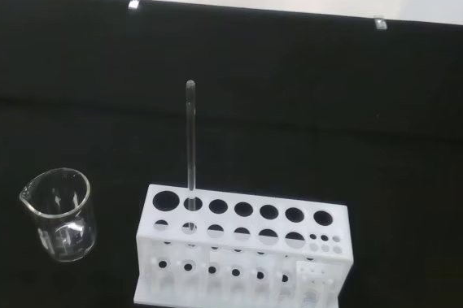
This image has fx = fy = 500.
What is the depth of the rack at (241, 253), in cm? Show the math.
True size: about 22.6 cm
Edges: (136, 242), (351, 265)
Size in pixels = sqrt((351 - 136)^2 + (265 - 242)^2) = 216 px
Depth = focal length * true size / size in pixels = 500 * 22.6 / 216 = 52.3 cm
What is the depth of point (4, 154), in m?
0.707
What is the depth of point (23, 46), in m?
0.888
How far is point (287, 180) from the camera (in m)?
0.703
